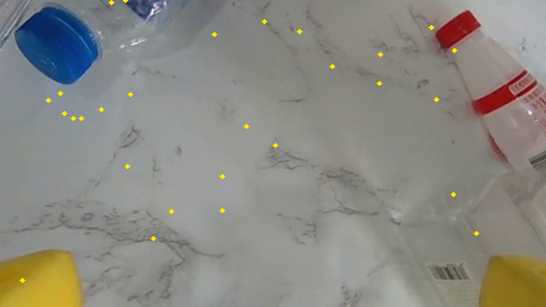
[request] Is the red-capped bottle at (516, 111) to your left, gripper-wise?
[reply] No
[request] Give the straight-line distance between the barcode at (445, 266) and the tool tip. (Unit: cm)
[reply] 25.6
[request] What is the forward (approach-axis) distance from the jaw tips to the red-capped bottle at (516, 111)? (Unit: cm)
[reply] 26.0
